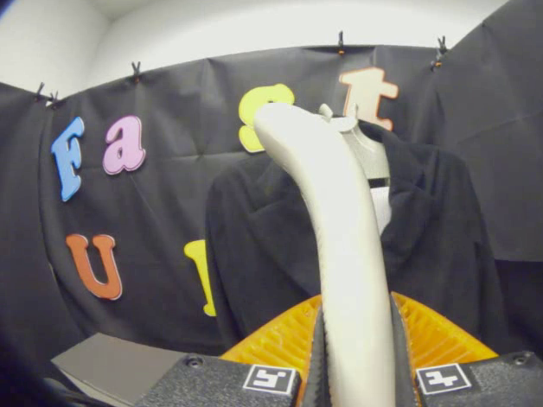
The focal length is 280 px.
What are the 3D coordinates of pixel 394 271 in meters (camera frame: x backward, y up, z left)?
(-0.326, -0.105, -0.153)

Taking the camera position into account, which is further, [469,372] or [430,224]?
[430,224]

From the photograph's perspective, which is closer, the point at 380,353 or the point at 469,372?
the point at 469,372

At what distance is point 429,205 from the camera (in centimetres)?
32.9

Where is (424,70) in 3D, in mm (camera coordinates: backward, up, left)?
(-807, 579, -535)

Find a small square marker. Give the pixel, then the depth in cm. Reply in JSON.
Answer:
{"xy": [271, 378], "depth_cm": 7.1}

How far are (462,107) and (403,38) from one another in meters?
0.43

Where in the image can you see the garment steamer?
[339,248]

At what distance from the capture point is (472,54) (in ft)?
1.78

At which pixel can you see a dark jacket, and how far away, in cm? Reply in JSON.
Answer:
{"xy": [438, 239], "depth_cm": 32.9}

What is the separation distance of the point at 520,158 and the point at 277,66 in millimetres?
811

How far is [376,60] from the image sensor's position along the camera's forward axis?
2.699 feet

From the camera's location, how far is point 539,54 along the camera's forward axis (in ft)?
0.96

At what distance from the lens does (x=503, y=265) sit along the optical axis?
526mm

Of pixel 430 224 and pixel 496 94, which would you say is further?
pixel 496 94

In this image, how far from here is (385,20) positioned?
0.80 m

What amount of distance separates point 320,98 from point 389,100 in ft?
0.81

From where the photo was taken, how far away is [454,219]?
1.087ft

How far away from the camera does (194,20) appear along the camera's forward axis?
3.040ft

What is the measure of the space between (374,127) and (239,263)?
297mm
